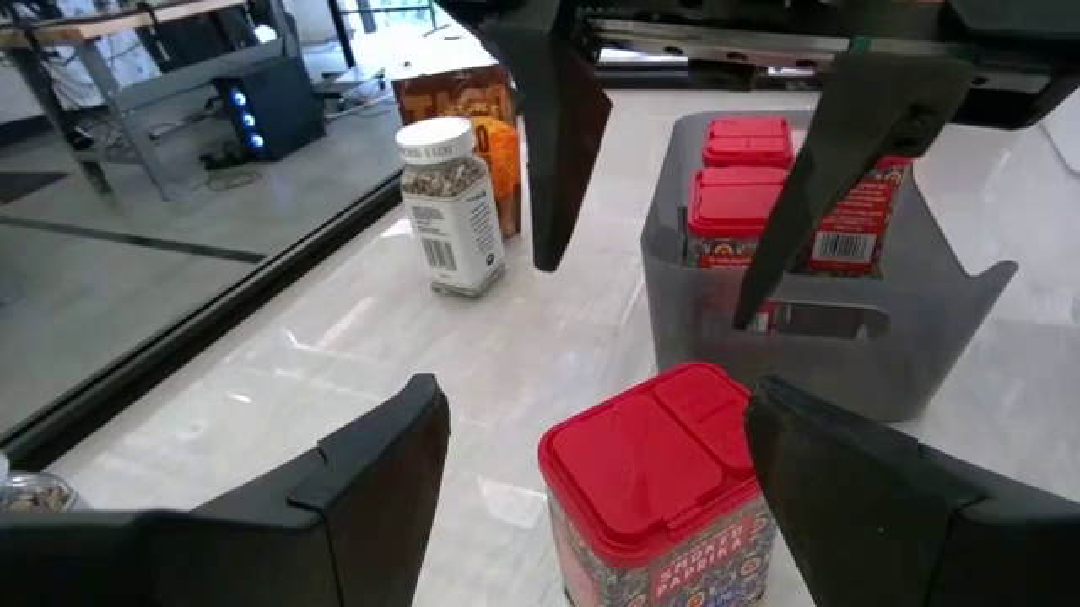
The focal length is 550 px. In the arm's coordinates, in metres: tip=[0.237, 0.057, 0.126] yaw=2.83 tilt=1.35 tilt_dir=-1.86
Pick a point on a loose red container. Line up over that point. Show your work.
Loose red container: at (662, 472)
Spot straight below the gripper: (604, 522)
Offset right in the image ~ 0.015 m
Offset up in the image ~ 0.012 m
Image right, in the arm's axes = (cos(yaw), sin(yaw)) = (cos(2.83), sin(2.83)) = (-0.952, 0.307)
Image up, in the arm's axes = (-sin(yaw), cos(yaw)) = (-0.307, -0.952)
Move = offset right * image right + offset up * image up = 0.015 * (-0.952, 0.307) + 0.012 * (-0.307, -0.952) = (-0.018, -0.007) m
Target = tip + move = (0.237, 0.057) + (-0.018, -0.007) = (0.219, 0.050) m
Distance to move = sqrt((-0.018)**2 + (-0.007)**2) = 0.019 m
Lined up to begin with (within 0.02 m)? 0.019 < 0.02, so yes
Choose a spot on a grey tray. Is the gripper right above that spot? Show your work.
Grey tray: at (920, 321)
Spot straight below the gripper: (604, 522)
Offset right in the image ~ 0.131 m
Offset up in the image ~ 0.094 m
Image right, in the arm's axes = (cos(yaw), sin(yaw)) = (cos(2.83), sin(2.83)) = (-0.952, 0.307)
Image up, in the arm's axes = (-sin(yaw), cos(yaw)) = (-0.307, -0.952)
Move = offset right * image right + offset up * image up = 0.131 * (-0.952, 0.307) + 0.094 * (-0.307, -0.952) = (-0.154, -0.049) m
Target = tip + move = (0.237, 0.057) + (-0.154, -0.049) = (0.083, 0.008) m
Distance to move = sqrt((-0.154)**2 + (-0.049)**2) = 0.162 m
Lined up (within 0.02 m)? 0.162 >= 0.02, so no
